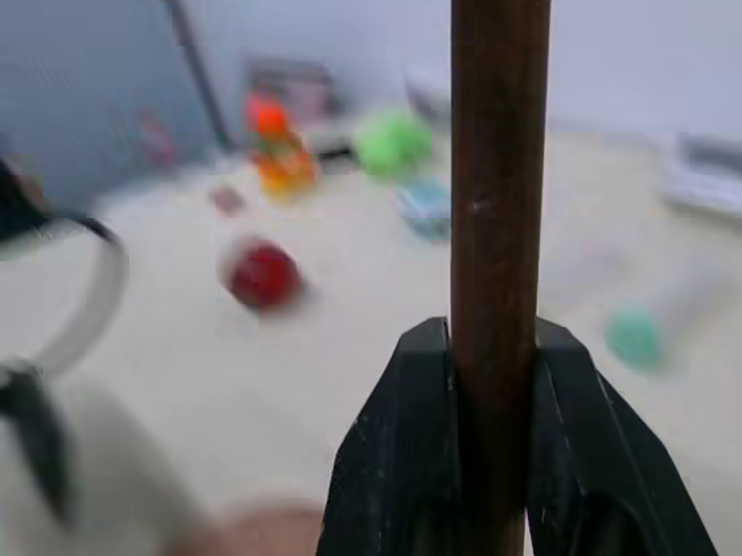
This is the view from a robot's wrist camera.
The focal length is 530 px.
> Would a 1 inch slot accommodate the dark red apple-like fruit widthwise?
No
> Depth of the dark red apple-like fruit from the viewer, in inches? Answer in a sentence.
The estimated depth of the dark red apple-like fruit from the camera is 16.1 inches.
